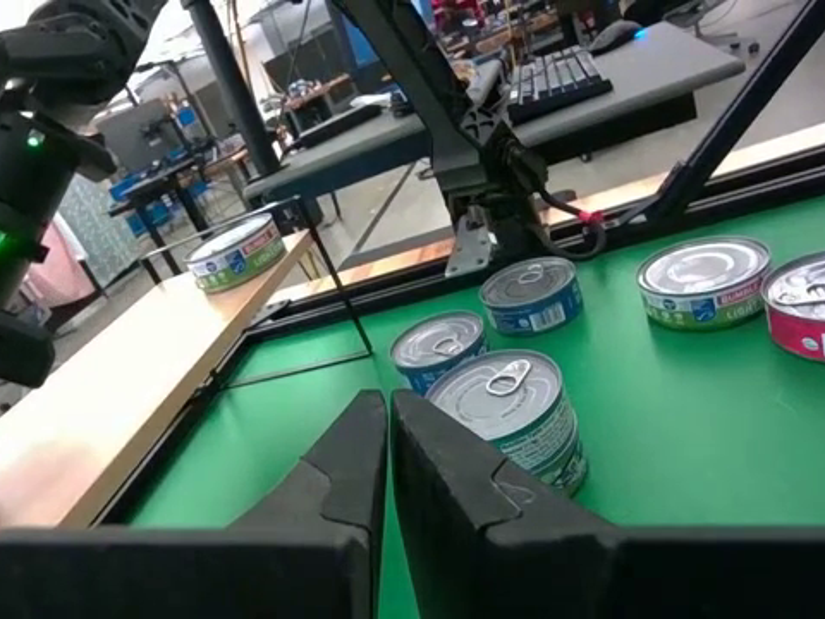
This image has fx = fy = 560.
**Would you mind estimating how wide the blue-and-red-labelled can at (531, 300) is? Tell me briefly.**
About 79 millimeters.

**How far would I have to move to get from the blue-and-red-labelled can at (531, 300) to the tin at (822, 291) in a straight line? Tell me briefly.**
Just about 189 millimeters.

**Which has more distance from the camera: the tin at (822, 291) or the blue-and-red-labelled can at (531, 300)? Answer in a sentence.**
The blue-and-red-labelled can is deeper.

